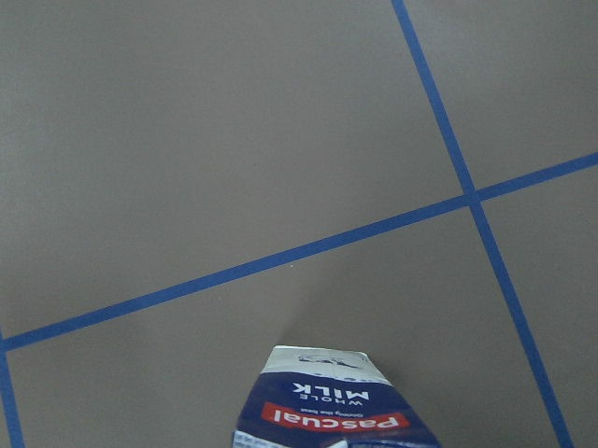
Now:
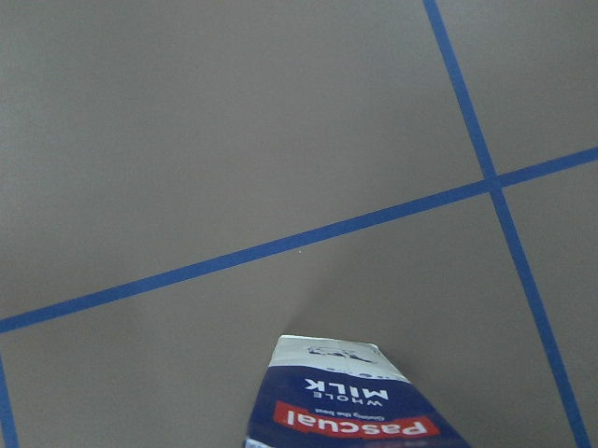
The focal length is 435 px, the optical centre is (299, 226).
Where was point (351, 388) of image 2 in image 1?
[335, 390]
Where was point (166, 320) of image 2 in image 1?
[167, 334]
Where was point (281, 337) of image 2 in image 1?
[275, 347]
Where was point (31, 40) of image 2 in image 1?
[37, 74]
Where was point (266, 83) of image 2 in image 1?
[257, 109]
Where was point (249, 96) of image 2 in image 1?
[242, 121]
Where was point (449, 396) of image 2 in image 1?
[437, 400]
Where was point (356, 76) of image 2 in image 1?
[341, 100]
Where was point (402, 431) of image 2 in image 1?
[377, 425]
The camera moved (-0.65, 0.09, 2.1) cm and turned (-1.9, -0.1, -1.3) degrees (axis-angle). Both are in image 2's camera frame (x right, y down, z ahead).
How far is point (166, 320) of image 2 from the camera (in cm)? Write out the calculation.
Same point in image 1: (167, 334)
Lens distortion: small
With the camera's turn undone = (167, 334) rotated by (1.9, 0.1, 1.3) degrees = (167, 316)
Shift in y = 316 - 320 = -4 px, too small to triangulate
Estimated depth ≈ 32.8 cm
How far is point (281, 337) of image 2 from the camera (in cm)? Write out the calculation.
Same point in image 1: (275, 347)
Lens distortion: small
With the camera's turn undone = (275, 347) rotated by (1.9, 0.1, 1.3) degrees = (273, 331)
Shift in x = 273 - 281 = -8 px, too small to triangulate
Estimated depth ≈ 32.2 cm
